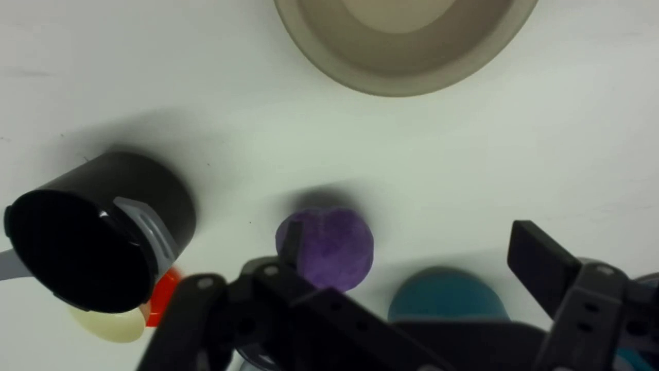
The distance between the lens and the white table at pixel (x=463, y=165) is 11.8 in.
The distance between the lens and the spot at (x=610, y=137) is 11.0 in.
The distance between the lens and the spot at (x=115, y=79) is 11.6 in.
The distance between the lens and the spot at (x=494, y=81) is 10.6 in.
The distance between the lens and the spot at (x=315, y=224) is 11.4 in.
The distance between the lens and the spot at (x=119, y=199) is 10.1 in.
